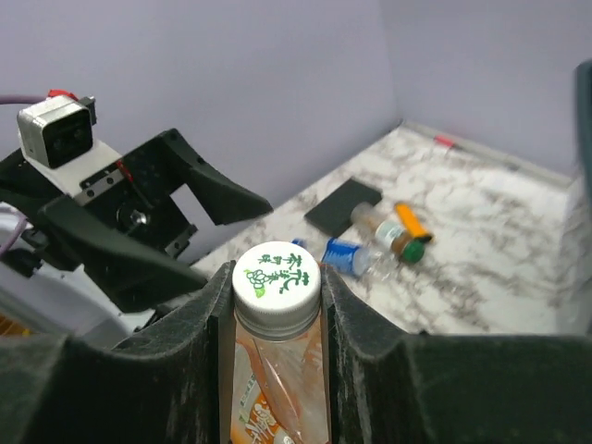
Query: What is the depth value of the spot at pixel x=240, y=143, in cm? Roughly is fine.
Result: About 85 cm.
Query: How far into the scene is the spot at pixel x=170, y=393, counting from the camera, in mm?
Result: Close to 63 mm.
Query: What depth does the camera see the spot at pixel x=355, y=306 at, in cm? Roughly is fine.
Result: The spot at pixel x=355, y=306 sits about 10 cm away.
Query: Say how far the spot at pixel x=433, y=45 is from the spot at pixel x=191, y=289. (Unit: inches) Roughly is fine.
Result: Around 32 in.
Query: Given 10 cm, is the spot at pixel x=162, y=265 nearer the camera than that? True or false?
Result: False
